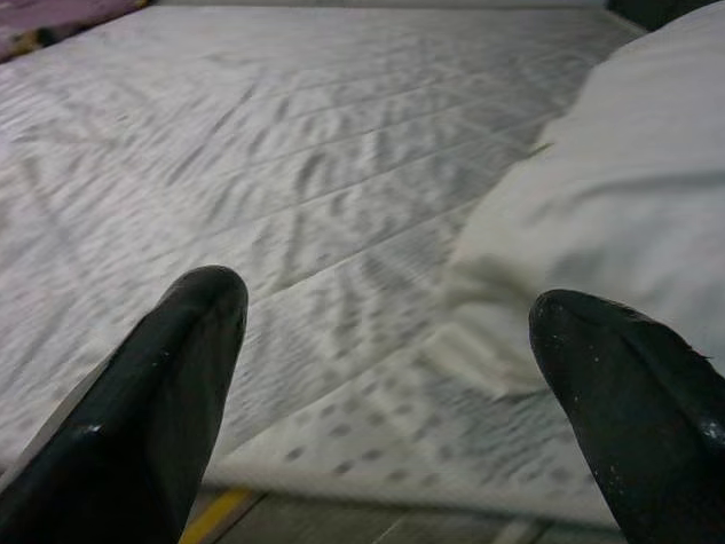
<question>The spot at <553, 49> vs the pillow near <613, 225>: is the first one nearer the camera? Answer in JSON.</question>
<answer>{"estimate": false}</answer>
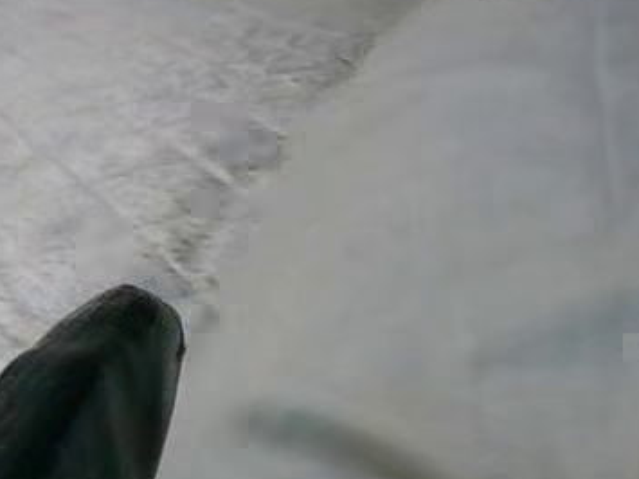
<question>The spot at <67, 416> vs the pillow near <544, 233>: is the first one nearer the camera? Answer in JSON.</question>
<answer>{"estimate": true}</answer>
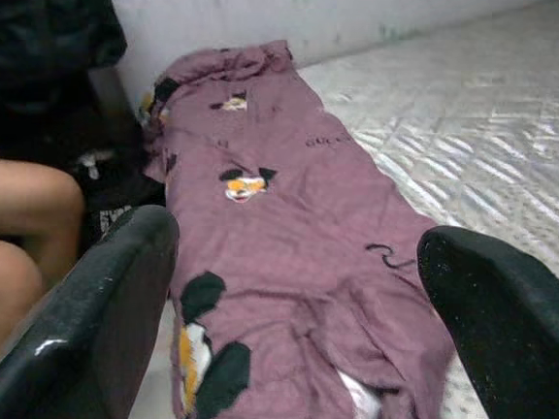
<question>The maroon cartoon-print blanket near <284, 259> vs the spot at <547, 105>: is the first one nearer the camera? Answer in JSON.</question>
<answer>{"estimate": true}</answer>
